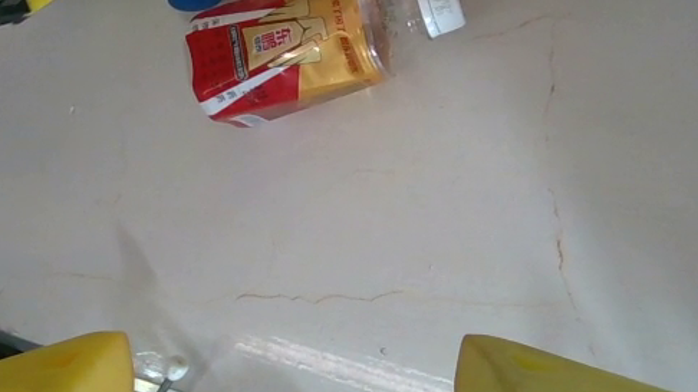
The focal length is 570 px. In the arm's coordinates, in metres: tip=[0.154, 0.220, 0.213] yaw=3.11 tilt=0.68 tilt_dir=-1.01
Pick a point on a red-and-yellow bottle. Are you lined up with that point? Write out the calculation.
Red-and-yellow bottle: at (290, 54)
Spot straight below the gripper: (461, 261)
Offset right in the image ≈ -0.065 m
Offset up in the image ≈ 0.095 m
Image right, in the arm's axes = (cos(yaw), sin(yaw)) = (cos(3.11), sin(3.11)) = (-1.000, 0.032)
Image up, in the arm's axes = (-sin(yaw), cos(yaw)) = (-0.032, -1.000)
Move = offset right × image right + offset up × image up = -0.065 × (-1.000, 0.032) + 0.095 × (-0.032, -1.000) = (0.062, -0.097) m
Goal = tip + move = (0.154, 0.220) + (0.062, -0.097) = (0.216, 0.123) m
Distance to move = √(0.062² + (-0.097)²) = 0.115 m
Lined up (within 0.02 m)? 0.115 ≥ 0.02, so no
